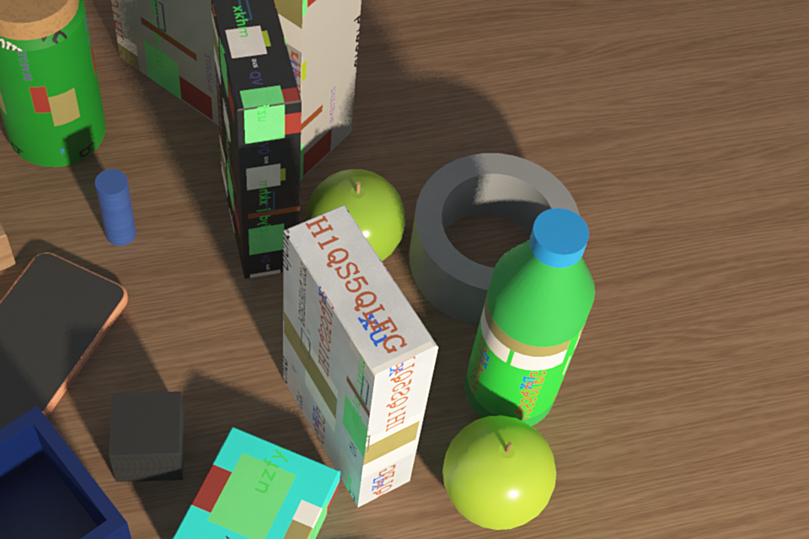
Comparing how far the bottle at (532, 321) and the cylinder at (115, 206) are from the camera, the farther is the cylinder.
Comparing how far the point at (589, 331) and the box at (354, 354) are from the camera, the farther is the point at (589, 331).
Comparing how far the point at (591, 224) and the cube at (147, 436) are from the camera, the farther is the point at (591, 224).
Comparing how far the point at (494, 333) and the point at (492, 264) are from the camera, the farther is the point at (492, 264).
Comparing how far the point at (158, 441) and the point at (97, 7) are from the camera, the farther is the point at (97, 7).
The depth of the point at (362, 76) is 98.5 cm.
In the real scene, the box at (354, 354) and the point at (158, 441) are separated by 16.6 cm, point to point.
